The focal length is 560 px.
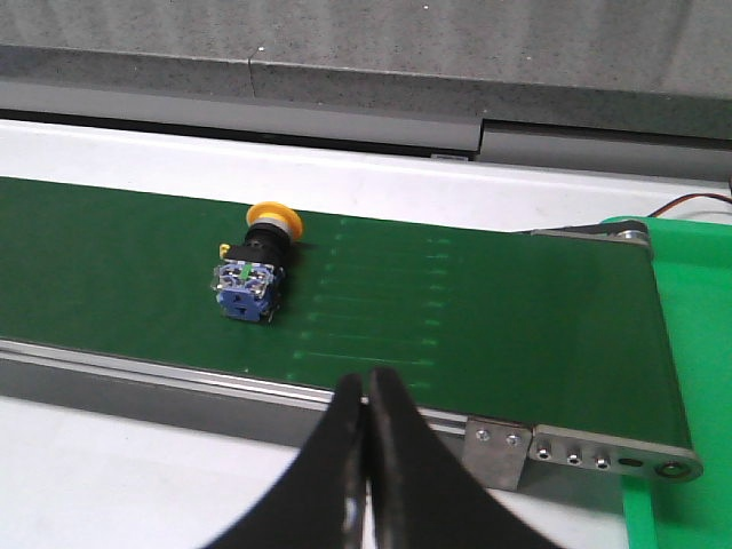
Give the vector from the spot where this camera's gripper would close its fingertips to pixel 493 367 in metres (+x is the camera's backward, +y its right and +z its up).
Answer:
(-0.196, 0.068, -0.027)

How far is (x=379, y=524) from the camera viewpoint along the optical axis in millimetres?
91

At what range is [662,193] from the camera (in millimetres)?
507

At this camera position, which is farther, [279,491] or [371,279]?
[371,279]

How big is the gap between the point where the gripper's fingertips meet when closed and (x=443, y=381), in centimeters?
19.9

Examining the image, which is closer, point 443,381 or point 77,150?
point 443,381

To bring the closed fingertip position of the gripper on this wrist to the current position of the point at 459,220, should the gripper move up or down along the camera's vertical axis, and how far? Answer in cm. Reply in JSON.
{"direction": "up", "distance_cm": 6.9}

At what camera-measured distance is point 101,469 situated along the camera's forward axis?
1.139ft

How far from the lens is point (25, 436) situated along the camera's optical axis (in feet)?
1.20

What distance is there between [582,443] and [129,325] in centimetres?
26.6

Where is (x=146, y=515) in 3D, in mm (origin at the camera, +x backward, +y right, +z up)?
(-326, -129, -146)

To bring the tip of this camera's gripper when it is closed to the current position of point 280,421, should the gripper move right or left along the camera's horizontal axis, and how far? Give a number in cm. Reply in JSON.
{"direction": "left", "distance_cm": 5.5}

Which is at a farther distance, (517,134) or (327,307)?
(517,134)

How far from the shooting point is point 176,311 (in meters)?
0.35

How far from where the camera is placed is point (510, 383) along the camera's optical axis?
30.6cm

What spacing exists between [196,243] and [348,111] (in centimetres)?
21.8

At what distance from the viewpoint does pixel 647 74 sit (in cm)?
47.4

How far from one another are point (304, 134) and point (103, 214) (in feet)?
0.73

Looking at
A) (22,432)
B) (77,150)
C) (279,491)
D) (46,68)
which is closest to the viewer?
(279,491)

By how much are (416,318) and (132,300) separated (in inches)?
7.15

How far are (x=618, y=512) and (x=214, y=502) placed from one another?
0.23m

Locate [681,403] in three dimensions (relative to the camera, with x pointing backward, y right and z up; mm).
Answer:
(-294, 161, -73)

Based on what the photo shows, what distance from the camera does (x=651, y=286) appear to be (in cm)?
35.1

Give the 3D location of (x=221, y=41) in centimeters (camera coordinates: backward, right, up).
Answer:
(-54.9, -14.5, 21.5)

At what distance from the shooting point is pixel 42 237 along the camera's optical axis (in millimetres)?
407

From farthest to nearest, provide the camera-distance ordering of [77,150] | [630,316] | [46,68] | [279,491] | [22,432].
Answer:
[77,150] → [46,68] → [22,432] → [630,316] → [279,491]

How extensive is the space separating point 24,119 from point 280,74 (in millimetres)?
330
